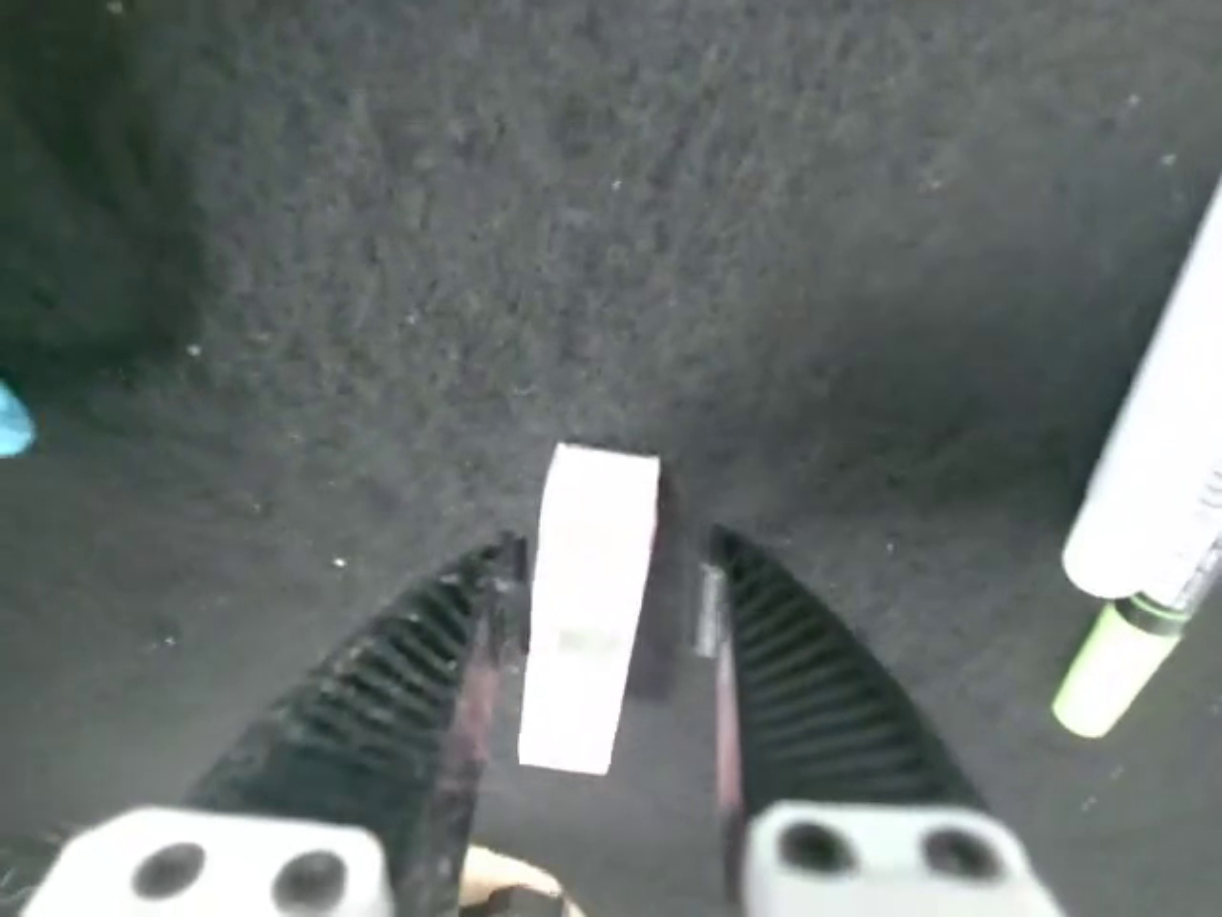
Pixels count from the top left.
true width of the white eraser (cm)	1.6
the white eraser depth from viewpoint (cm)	12.2
